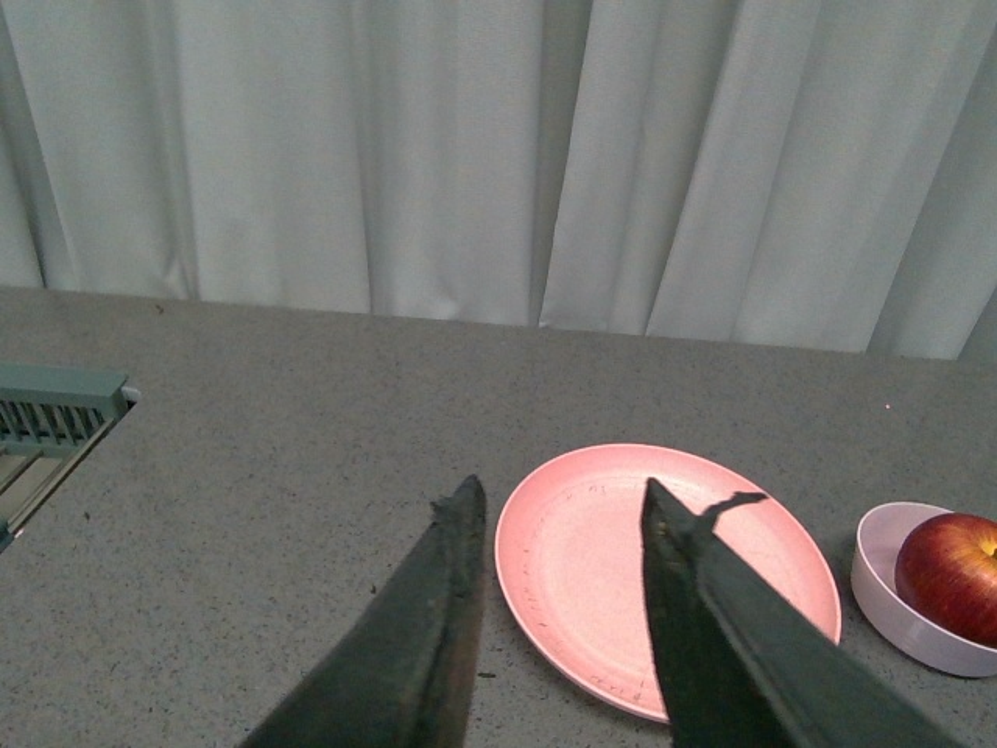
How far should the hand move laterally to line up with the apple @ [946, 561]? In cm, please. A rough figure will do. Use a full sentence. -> To line the gripper up with the apple @ [946, 561], it needs to move 27 centimeters right.
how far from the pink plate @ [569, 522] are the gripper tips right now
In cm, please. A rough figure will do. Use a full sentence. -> The distance separating the pink plate @ [569, 522] from the fingertips is 38 centimeters.
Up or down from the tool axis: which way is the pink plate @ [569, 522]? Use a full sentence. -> To aim directly at the pink plate @ [569, 522], the end effector must shift, in its own frame, down.
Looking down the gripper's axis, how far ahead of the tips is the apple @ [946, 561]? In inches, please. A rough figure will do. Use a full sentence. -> Measured along the approach axis, the fingertips are short of the apple @ [946, 561] by 8 inches.
